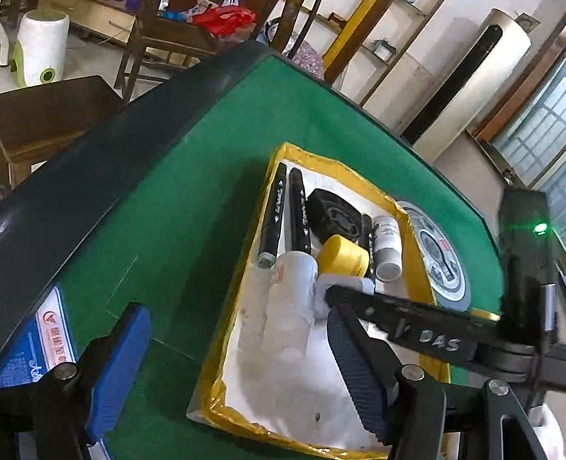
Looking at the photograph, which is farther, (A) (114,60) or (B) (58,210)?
(A) (114,60)

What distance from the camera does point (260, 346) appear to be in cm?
20.2

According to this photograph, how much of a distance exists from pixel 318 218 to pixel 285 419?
183 millimetres

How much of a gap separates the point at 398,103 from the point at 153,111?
230.9cm

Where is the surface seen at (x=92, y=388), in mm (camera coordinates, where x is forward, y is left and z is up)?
(61, 45, -40)

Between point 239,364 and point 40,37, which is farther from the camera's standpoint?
point 40,37

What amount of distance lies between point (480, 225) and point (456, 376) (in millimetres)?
635

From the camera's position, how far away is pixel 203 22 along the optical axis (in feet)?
5.420

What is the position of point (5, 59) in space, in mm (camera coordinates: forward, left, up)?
(1023, 1444, 931)

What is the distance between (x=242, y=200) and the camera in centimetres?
28.9

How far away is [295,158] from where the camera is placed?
35.0 cm

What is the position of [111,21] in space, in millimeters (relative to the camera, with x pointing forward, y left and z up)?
(1541, 1085, 1394)

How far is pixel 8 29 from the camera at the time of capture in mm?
1138

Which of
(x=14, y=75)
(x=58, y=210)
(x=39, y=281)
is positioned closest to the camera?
(x=39, y=281)

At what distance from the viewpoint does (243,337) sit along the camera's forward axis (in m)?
0.199

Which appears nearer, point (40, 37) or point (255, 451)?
point (255, 451)

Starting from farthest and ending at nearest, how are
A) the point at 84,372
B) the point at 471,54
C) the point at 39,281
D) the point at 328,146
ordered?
the point at 471,54, the point at 328,146, the point at 39,281, the point at 84,372

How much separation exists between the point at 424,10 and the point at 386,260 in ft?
7.312

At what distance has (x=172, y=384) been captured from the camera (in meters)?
0.158

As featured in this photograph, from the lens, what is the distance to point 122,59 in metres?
1.401

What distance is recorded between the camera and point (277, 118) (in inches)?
17.68

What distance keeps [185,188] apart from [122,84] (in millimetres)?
1625

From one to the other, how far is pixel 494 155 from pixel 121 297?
2.259m
